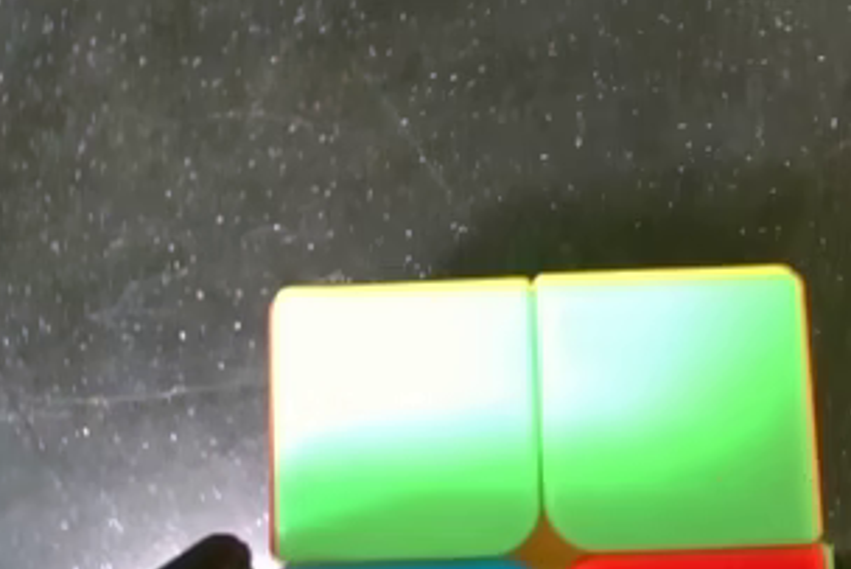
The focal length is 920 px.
Edge to edge, how wide is the small cube @ (404, 376)? (in mm)
Just about 24 millimetres.
How far into the scene is the small cube @ (404, 376), counting from the camera? (in mm)
Around 83 millimetres.
